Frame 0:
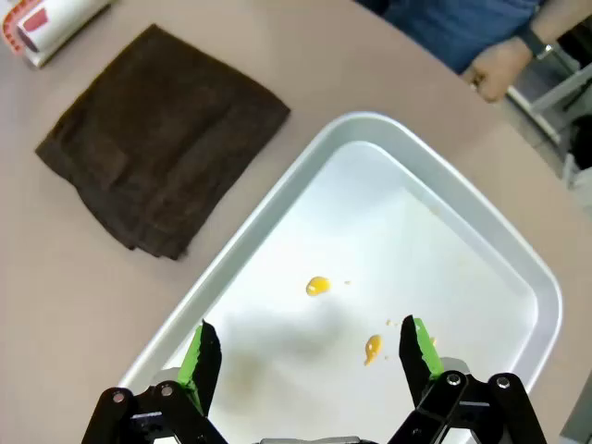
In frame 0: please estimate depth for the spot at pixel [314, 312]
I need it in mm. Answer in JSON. {"estimate_mm": 249}
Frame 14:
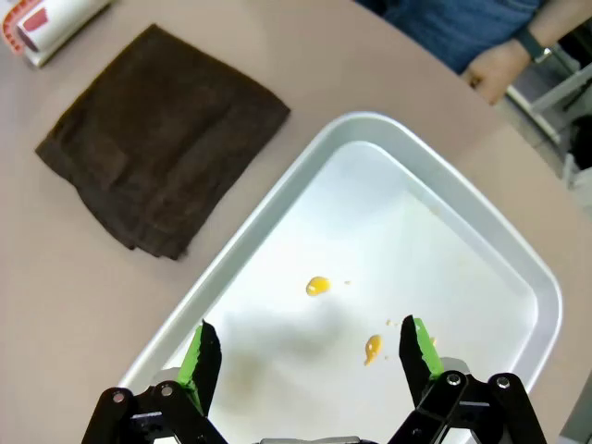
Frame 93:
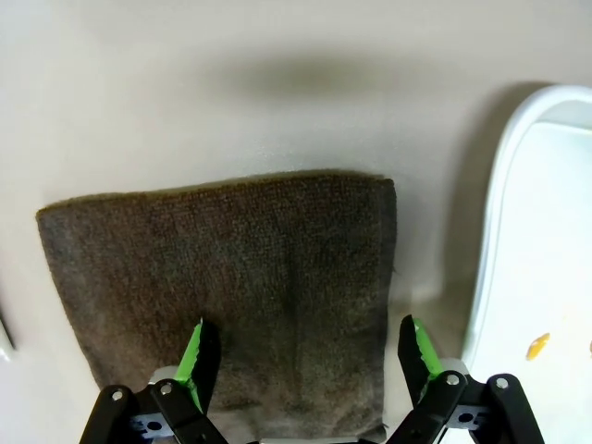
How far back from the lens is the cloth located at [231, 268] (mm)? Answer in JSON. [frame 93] {"estimate_mm": 140}
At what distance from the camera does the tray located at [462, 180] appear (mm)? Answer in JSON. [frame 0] {"estimate_mm": 263}
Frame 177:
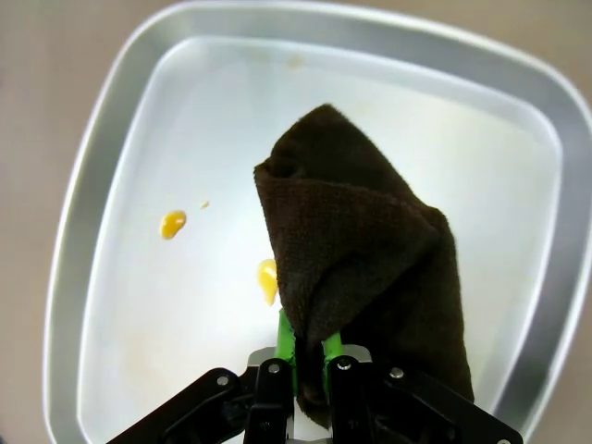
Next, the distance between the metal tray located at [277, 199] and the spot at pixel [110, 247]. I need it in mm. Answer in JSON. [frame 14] {"estimate_mm": 137}
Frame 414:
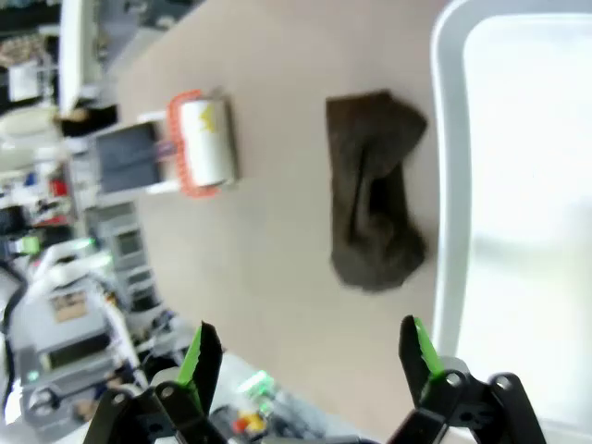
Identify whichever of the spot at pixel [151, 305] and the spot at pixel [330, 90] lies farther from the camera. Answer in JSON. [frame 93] {"estimate": "spot at pixel [151, 305]"}
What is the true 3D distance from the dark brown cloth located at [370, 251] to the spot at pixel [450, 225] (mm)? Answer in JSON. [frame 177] {"estimate_mm": 71}
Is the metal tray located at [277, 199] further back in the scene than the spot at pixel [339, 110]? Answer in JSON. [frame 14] {"estimate": false}
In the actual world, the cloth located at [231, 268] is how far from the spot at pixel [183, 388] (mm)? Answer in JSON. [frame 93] {"estimate_mm": 56}
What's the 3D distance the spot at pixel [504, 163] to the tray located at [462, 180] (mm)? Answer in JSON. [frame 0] {"estimate_mm": 87}
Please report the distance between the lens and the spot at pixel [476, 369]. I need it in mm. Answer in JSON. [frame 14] {"estimate_mm": 257}
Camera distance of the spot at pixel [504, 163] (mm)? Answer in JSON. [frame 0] {"estimate_mm": 300}
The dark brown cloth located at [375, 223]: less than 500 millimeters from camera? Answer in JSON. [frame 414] {"estimate": true}
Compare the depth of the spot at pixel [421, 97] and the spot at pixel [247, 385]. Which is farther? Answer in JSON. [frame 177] {"estimate": "spot at pixel [421, 97]"}
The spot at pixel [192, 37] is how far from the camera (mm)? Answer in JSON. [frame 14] {"estimate_mm": 277}
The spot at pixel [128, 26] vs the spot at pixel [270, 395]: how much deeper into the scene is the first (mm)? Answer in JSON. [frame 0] {"estimate_mm": 38}
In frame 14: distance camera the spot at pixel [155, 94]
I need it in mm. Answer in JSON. {"estimate_mm": 256}
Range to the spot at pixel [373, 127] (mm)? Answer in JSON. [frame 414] {"estimate_mm": 241}
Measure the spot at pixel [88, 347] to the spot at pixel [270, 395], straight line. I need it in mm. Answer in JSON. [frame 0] {"estimate_mm": 149}
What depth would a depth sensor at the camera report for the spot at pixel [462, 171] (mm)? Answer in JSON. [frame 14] {"estimate_mm": 290}
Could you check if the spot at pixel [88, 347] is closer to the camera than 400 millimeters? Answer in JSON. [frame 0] {"estimate": true}
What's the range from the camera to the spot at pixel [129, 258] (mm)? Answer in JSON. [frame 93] {"estimate_mm": 141}
